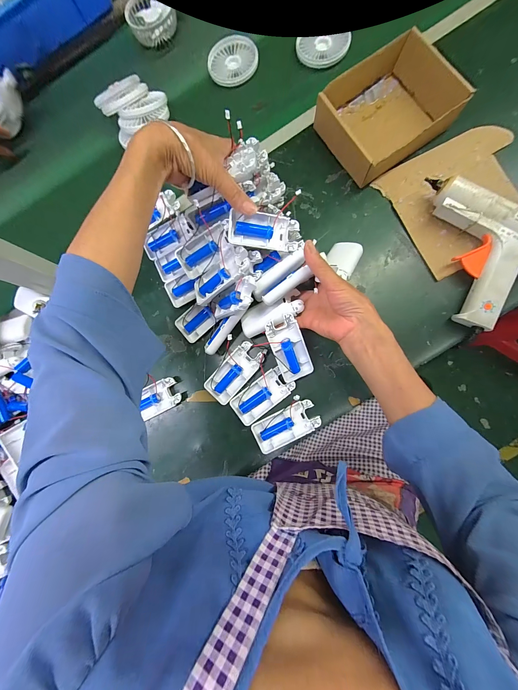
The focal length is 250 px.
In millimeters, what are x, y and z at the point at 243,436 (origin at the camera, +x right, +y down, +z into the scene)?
(-23, 139, 381)

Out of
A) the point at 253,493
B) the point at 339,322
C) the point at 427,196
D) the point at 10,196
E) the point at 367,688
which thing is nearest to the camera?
the point at 367,688

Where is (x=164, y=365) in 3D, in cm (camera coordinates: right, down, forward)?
(-14.9, 3.2, 39.6)

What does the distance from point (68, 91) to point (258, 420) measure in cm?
65.8

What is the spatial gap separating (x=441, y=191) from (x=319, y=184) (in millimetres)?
168

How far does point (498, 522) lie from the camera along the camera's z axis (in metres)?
0.211

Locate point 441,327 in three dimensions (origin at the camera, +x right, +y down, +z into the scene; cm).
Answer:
(26.2, -2.5, 36.1)

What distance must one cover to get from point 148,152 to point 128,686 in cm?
36.2

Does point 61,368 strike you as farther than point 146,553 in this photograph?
Yes

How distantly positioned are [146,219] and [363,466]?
0.582 m

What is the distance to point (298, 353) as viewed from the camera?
14.20 inches

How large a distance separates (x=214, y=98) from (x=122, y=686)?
0.682 metres

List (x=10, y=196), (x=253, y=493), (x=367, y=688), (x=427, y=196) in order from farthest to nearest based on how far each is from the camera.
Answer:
1. (x=10, y=196)
2. (x=427, y=196)
3. (x=253, y=493)
4. (x=367, y=688)

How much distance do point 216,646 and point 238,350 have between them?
287 mm

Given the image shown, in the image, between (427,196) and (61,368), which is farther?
(427,196)

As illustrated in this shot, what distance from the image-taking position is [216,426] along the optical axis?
0.387 m

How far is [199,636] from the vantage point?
152 mm

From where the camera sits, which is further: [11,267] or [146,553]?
[11,267]

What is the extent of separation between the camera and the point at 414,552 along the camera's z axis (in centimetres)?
19.5

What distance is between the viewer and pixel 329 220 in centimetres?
39.2

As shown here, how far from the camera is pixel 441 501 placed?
9.78 inches

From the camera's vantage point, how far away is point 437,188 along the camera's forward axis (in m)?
0.352

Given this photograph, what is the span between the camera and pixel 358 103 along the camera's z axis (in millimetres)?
397
